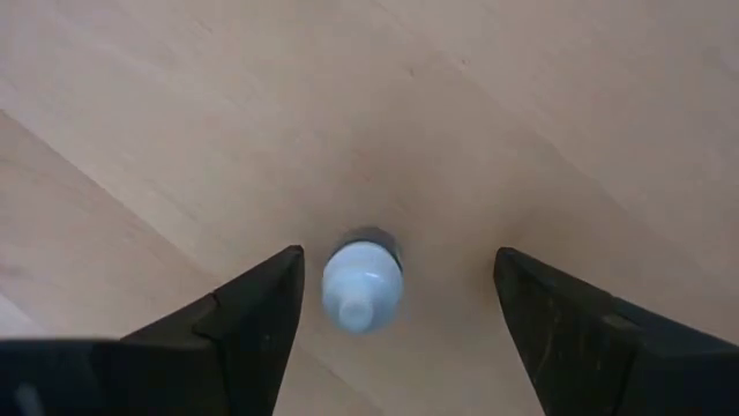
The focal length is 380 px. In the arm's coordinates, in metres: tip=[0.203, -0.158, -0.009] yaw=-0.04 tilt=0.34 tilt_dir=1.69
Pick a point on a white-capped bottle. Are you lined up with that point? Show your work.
White-capped bottle: at (363, 272)
Going straight down, the gripper lands at: (405, 268)
Error right in the image ≈ -0.010 m
Error up in the image ≈ 0.004 m
Image right, in the arm's axes = (cos(yaw), sin(yaw)) = (cos(-0.04), sin(-0.04)) = (0.999, -0.040)
Image up, in the arm's axes = (-sin(yaw), cos(yaw)) = (0.040, 0.999)
Move = error right * image right + error up * image up = -0.010 * (0.999, -0.040) + 0.004 * (0.040, 0.999) = (-0.010, 0.004) m
Goal = tip + move = (0.203, -0.158) + (-0.010, 0.004) = (0.193, -0.154) m
Distance to move = sqrt((-0.010)^2 + 0.004^2) = 0.011 m
Lined up (within 0.02 m)? 0.011 < 0.02, so yes
